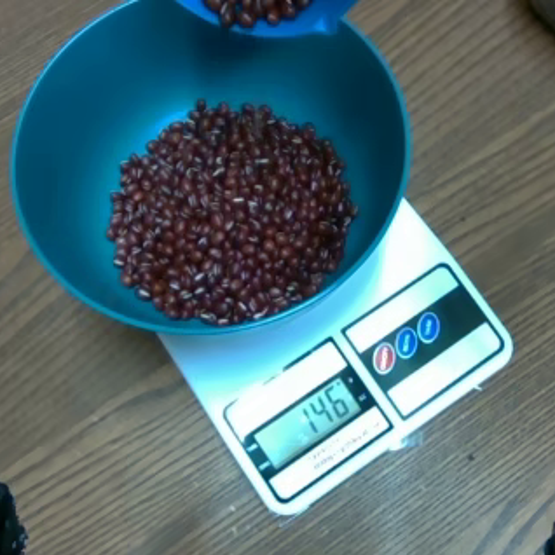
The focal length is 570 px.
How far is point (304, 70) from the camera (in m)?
0.288
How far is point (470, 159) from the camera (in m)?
0.346
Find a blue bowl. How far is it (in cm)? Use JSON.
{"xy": [149, 60], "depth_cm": 28.3}
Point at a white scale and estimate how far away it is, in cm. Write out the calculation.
Location: (320, 386)
Opposite edges: (219, 431), (461, 270)
Size in the image = √((461 - 219)² + (431 - 270)²) = 291 px
Physical size ≈ 15.3 cm
Depth = focal length × physical size / size in the image = 570 × 15.3 / 291 = 30.0 cm
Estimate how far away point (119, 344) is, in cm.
31.9
